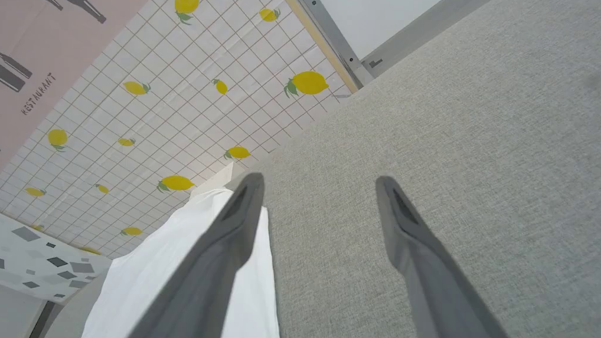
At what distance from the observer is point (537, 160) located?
0.174 m

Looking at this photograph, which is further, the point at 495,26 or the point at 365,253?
the point at 495,26

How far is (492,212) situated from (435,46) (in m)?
0.228

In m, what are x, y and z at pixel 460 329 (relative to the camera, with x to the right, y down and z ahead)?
(0.037, 0.037, 0.066)

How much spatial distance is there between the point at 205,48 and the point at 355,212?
0.693 metres

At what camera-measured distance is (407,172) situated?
8.98 inches

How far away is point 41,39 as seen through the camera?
0.706 m

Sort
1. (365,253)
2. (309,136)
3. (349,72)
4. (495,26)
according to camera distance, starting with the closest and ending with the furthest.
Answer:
(365,253) < (495,26) < (309,136) < (349,72)

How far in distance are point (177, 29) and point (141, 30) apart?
9.0 cm

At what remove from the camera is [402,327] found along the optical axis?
16.6 centimetres

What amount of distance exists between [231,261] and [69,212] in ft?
4.387

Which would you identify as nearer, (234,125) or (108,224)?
(234,125)

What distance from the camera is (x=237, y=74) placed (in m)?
0.807

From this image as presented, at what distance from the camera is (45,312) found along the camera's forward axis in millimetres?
1709

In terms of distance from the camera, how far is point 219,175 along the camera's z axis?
101.4 centimetres

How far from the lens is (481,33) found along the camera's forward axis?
0.924 ft

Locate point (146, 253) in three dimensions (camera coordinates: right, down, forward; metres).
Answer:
(-0.237, 0.130, 0.457)

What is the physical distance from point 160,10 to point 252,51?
0.237m

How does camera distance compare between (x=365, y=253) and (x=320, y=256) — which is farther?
(x=320, y=256)

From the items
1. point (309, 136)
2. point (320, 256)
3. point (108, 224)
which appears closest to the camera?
point (320, 256)

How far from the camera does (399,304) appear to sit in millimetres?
174

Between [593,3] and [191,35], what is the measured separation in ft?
2.502

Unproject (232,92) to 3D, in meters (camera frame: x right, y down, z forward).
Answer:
(-0.196, -0.223, 0.843)
